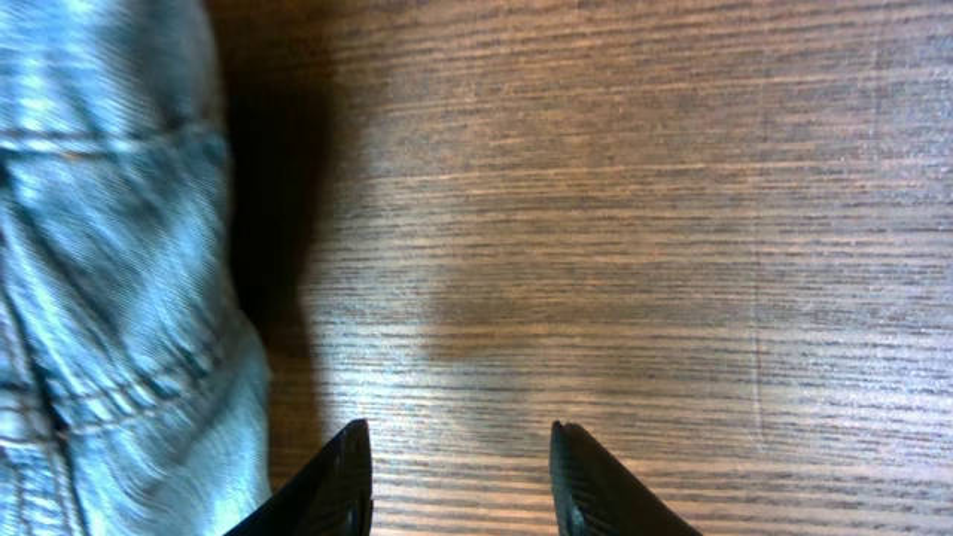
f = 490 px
### What is the Euclidean distance from the gripper fingertips to the jeans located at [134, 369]?
6.7 cm, roughly.

